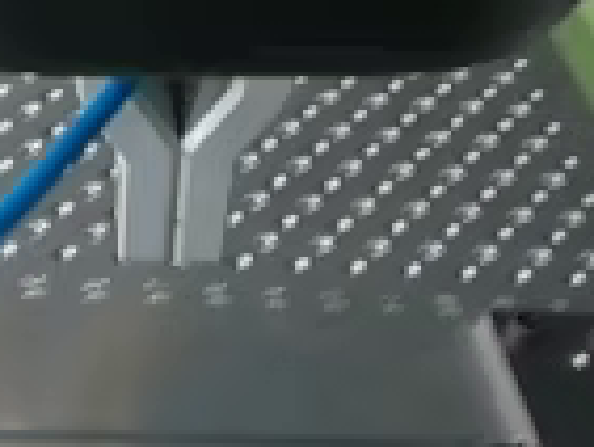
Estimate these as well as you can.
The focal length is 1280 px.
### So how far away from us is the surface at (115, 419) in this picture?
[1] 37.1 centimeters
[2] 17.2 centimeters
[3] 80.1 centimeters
1

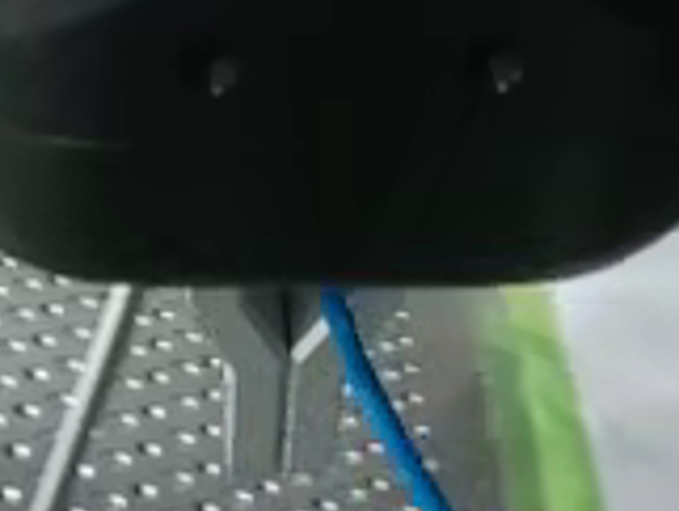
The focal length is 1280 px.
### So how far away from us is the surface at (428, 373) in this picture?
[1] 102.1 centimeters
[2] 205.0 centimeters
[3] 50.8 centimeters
3

